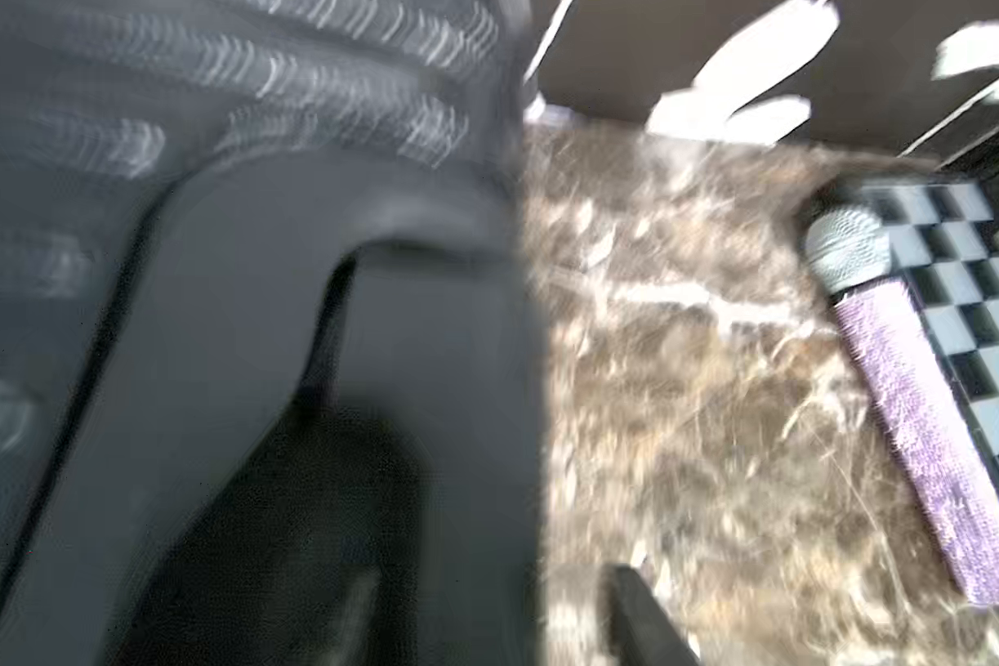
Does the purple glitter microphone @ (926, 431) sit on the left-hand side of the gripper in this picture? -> no
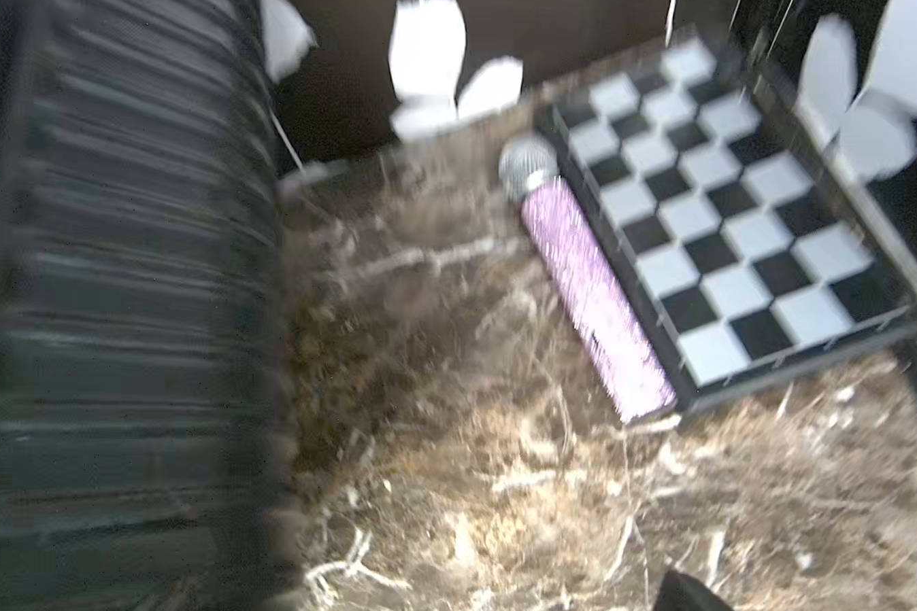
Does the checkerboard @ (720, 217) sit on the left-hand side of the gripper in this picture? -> no
